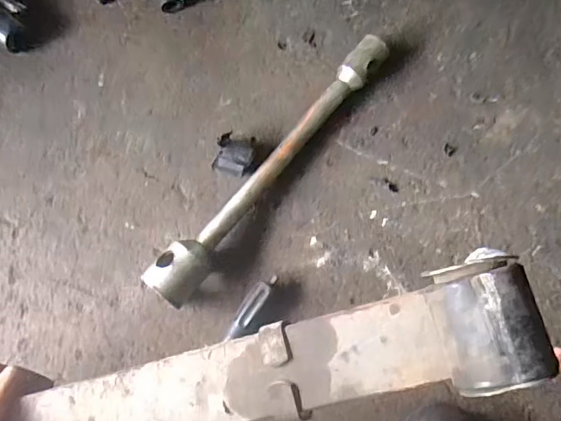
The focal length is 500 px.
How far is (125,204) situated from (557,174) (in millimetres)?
533

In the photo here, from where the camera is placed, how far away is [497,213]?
60.9 cm

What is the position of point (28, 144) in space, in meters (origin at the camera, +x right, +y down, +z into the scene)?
(-0.309, -0.081, 0.611)

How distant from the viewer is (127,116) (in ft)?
2.042

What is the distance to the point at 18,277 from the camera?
584 mm

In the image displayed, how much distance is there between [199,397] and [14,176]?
385 millimetres

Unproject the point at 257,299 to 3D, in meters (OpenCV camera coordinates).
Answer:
(-0.025, 0.098, 0.549)

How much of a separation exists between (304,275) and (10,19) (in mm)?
491

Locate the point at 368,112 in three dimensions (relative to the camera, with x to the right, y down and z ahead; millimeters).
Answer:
(111, -123, 629)

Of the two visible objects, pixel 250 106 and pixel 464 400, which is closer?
pixel 464 400

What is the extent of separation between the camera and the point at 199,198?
60.4cm

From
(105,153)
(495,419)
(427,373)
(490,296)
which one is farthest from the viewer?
(105,153)

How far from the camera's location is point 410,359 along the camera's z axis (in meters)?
0.339

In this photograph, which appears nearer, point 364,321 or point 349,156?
point 364,321

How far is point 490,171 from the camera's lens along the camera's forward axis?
24.31 inches

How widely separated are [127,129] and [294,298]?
0.293 meters

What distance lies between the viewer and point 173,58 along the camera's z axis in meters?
0.643

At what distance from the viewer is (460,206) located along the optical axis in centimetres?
60.5

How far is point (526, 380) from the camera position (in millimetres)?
267

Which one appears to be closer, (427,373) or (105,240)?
(427,373)

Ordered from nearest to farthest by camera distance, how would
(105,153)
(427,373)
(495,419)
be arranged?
(427,373), (495,419), (105,153)

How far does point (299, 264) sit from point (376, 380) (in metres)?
0.249

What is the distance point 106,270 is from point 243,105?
0.262 meters
